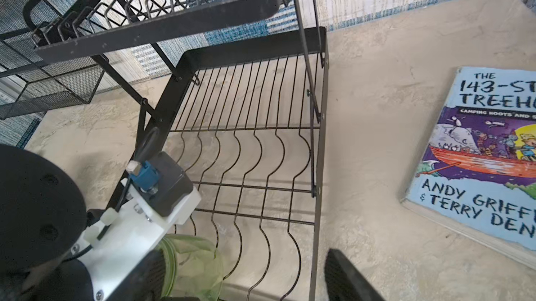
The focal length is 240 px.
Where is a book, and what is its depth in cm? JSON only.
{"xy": [503, 181], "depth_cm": 23.9}
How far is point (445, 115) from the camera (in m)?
0.295
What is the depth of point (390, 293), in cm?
24.5
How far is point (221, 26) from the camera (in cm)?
17.5
